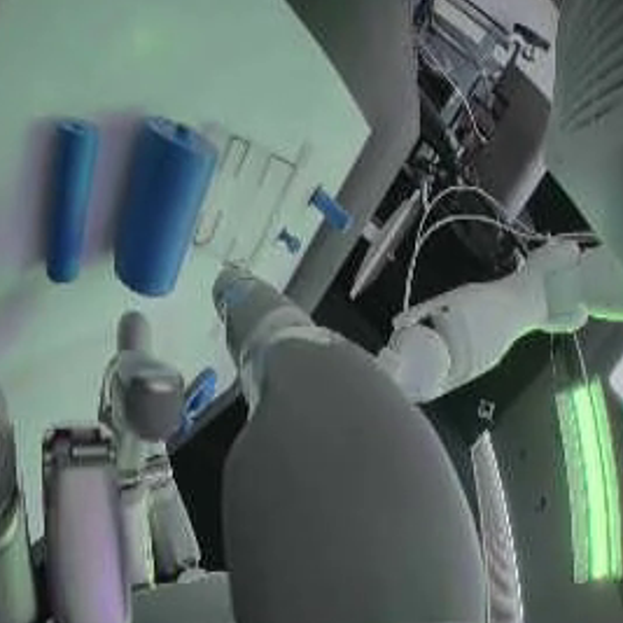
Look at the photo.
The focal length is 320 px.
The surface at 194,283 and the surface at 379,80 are 25.9 centimeters apart.
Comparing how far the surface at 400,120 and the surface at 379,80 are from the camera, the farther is the surface at 400,120.
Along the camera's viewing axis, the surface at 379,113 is 37.4 centimeters out.
